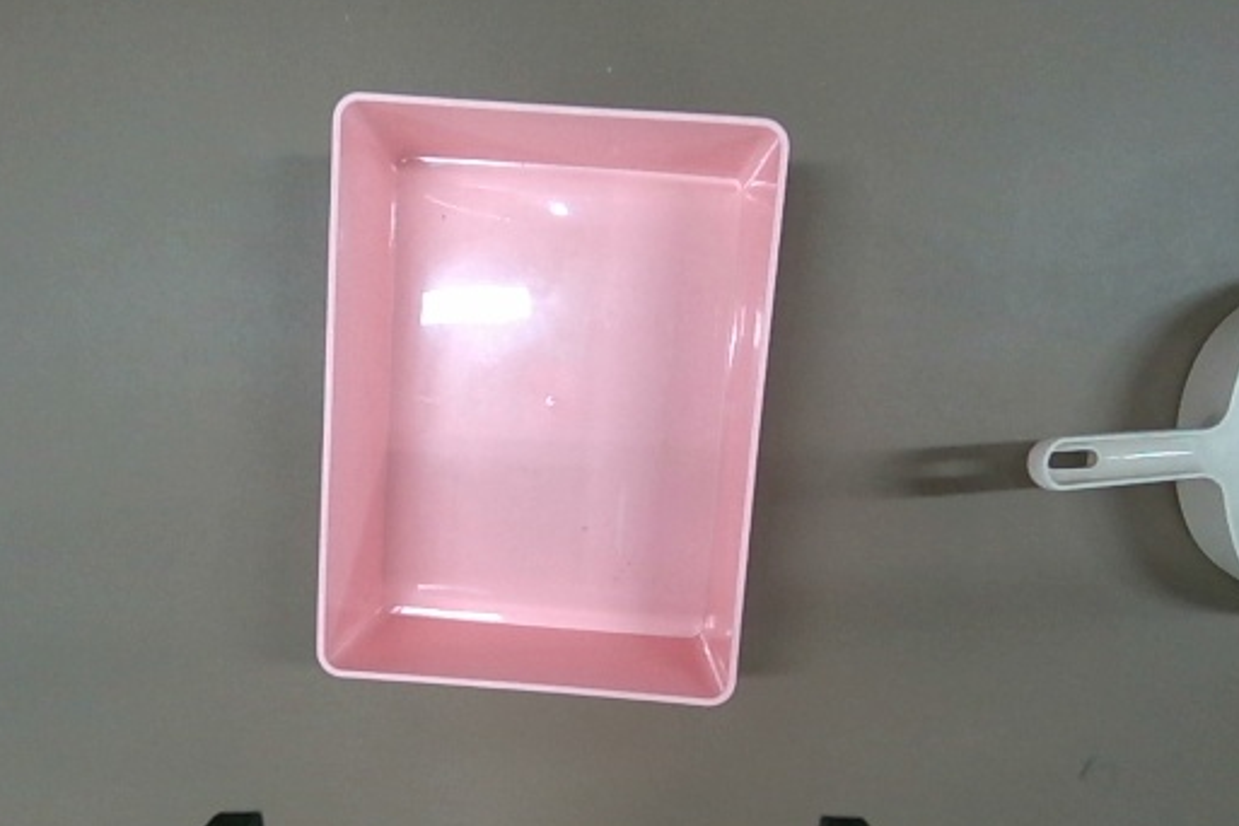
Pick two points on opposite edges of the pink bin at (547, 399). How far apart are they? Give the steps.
Actual span ≈ 32.3 cm
Edges: (517, 688), (564, 108)
Span in pixels = √((564 - 517)² + (688 - 108)²) = 582 px
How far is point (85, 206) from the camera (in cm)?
59.4
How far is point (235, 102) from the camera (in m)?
0.58
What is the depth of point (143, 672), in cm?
63.9
